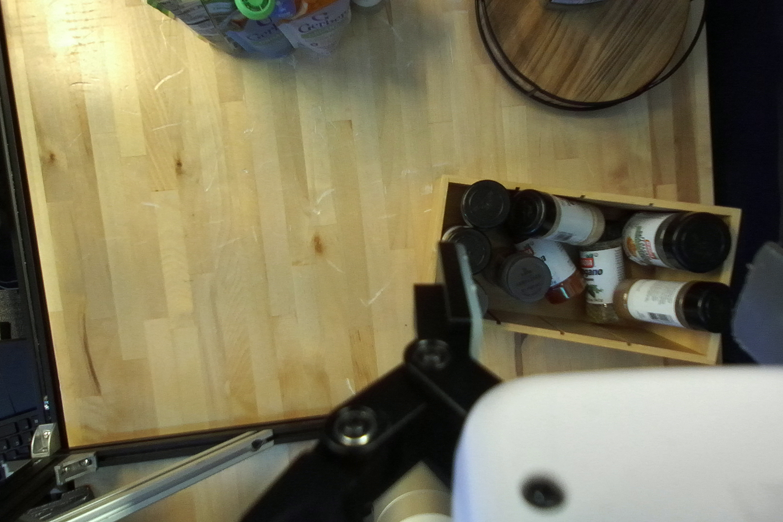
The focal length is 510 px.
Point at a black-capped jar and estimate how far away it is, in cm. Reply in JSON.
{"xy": [673, 239], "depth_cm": 45.5}
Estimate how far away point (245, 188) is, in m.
0.565
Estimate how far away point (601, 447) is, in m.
0.077
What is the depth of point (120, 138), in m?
0.554
